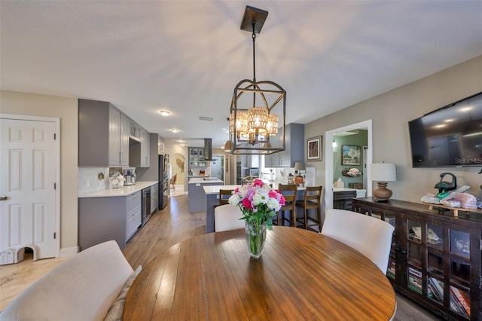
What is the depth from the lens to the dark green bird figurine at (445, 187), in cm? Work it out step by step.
Edges: (443, 172), (443, 198)
Actual span across the view ≈ 25.6 cm
Apparent span = 198 − 172 = 26 px
Focal length ≈ 180 px
Depth = focal length × actual span ÷ apparent span = 180 × 25.6 ÷ 26 = 177.2 cm
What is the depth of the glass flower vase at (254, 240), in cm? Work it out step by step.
Edges: (256, 223), (254, 257)
Actual span across the view ≈ 22.5 cm
Apparent span = √((256 − 254)² + (257 − 223)²) = 34 px
Depth = focal length × actual span ÷ apparent span = 180 × 22.5 ÷ 34 = 119.1 cm
